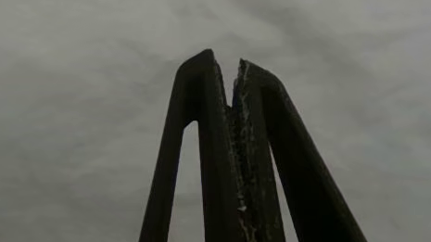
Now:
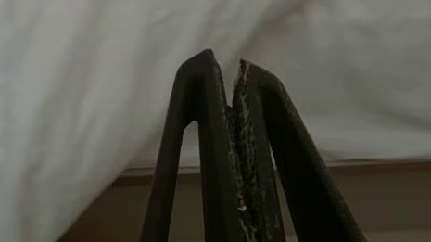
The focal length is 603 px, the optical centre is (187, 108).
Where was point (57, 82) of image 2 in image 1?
out of view
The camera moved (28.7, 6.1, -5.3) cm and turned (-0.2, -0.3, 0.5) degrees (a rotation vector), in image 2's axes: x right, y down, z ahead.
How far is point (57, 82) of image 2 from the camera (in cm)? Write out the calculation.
Same point in image 1: out of view, so can't triangulate
Estimated depth ≈ 34.3 cm
